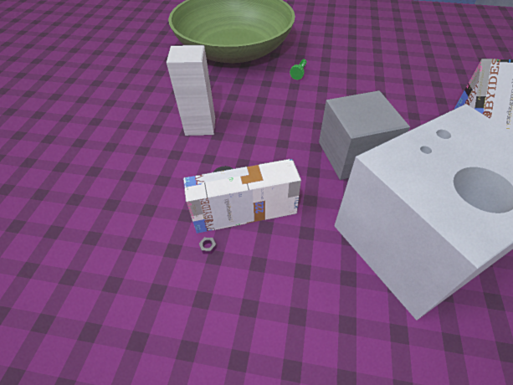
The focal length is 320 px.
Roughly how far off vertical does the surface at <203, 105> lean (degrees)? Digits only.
0

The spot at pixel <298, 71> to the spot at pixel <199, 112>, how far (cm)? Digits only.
12.3

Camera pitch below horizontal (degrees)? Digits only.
51

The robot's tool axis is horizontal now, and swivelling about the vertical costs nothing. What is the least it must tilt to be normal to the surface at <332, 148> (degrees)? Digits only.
0

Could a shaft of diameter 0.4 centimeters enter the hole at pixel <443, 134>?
Yes

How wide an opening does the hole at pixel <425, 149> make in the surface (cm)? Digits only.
0.6

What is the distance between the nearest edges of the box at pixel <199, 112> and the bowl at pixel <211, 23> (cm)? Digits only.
6.2

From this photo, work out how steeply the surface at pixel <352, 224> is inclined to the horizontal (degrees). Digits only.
90

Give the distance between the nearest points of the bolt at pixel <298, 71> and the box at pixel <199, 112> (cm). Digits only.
9.7

